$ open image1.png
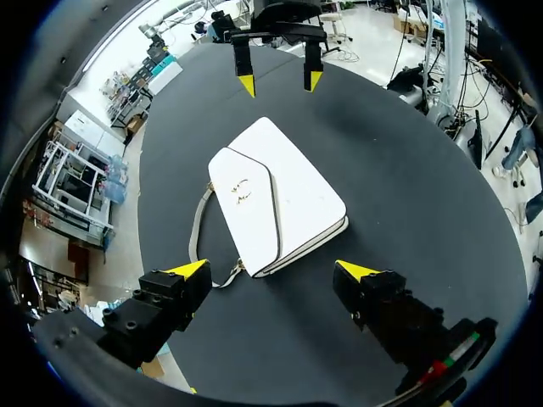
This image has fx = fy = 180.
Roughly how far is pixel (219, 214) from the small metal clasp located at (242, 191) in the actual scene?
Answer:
Estimated: 4.0 inches.
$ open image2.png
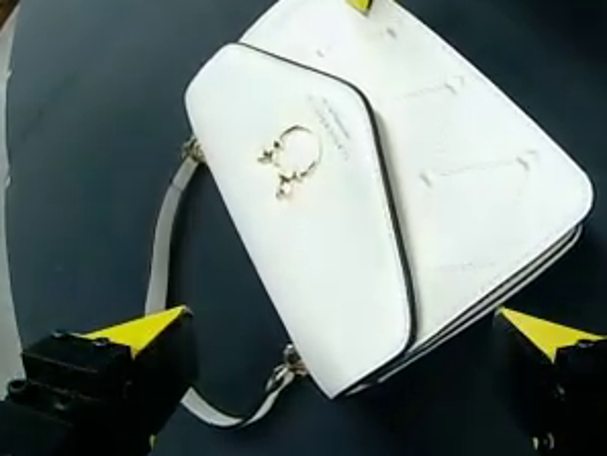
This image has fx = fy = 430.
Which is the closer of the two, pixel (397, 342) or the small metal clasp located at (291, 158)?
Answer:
Pixel (397, 342) is closer.
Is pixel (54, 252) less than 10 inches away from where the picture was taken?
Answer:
no
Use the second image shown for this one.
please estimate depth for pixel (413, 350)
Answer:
Looks like 6.2 inches.
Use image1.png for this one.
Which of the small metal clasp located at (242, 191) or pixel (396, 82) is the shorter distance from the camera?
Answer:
That would be the small metal clasp located at (242, 191).
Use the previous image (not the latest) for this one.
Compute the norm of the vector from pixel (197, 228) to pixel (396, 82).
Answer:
It comes to 47.2 inches.
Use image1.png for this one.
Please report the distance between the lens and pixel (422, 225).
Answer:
Somewhere near 6.9 inches.
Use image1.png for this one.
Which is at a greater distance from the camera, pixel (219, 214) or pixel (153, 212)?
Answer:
The farther one is pixel (153, 212).
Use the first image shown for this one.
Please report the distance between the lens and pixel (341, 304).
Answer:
7.2 inches.
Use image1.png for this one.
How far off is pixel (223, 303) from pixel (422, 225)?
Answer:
It's about 12.2 inches.
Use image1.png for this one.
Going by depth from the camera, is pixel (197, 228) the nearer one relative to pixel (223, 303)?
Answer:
no
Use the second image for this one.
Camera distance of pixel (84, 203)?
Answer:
Pixel (84, 203) sits about 14.2 inches away.
